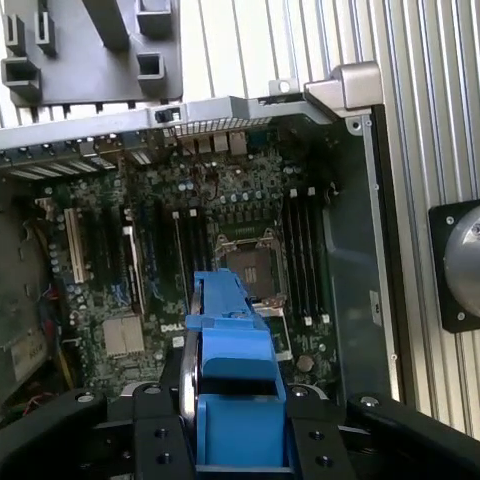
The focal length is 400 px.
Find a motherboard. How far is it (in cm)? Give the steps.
Location: (232, 200)
Endpoints: (50, 266), (325, 260)
Size in the image = sqrt((325 - 50)^2 + (266 - 260)^2) = 275 px
True size ≈ 32.4 cm
Distance = focal length * true size / size in the image = 400 * 32.4 / 275 = 47.1 cm
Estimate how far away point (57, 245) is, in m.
0.465
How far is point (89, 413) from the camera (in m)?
0.102
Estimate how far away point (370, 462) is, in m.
0.106
